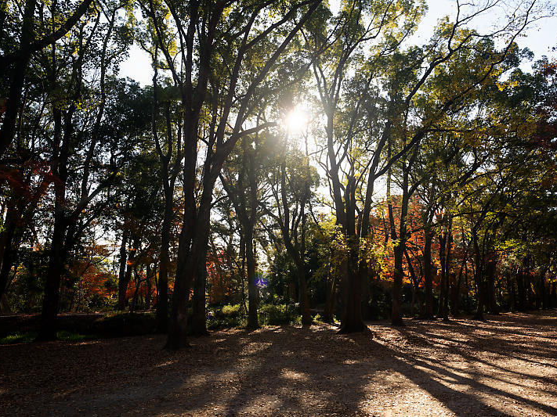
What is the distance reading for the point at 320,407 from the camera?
5.04 m

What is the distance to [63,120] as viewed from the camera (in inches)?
621

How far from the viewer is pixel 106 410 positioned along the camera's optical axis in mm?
5021

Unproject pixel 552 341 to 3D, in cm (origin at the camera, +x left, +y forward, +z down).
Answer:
(-1012, 1248, 491)

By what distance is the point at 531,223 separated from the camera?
25059mm

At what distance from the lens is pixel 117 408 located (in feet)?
16.8

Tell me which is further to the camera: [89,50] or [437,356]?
[89,50]

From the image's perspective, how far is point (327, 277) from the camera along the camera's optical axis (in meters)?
20.5

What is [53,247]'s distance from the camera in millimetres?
13085

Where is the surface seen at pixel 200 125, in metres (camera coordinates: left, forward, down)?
(3.71, 16.09, -3.94)

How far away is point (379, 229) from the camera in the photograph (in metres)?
24.5

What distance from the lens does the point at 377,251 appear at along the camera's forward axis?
11.6m

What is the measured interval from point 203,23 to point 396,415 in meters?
11.9

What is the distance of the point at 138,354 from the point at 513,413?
958cm

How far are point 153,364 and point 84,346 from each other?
5352 millimetres

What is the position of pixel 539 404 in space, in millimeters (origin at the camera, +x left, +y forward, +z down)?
(-3875, 5025, 2921)

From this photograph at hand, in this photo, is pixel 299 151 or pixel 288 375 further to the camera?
pixel 299 151

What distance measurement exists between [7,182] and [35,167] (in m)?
1.10

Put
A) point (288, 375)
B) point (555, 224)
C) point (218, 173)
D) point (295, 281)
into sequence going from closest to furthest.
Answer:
point (288, 375) < point (218, 173) < point (555, 224) < point (295, 281)

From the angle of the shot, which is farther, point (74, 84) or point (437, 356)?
point (74, 84)

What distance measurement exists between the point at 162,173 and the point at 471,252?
23.7 metres

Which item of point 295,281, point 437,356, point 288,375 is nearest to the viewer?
point 288,375

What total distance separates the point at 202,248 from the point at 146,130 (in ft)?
25.3
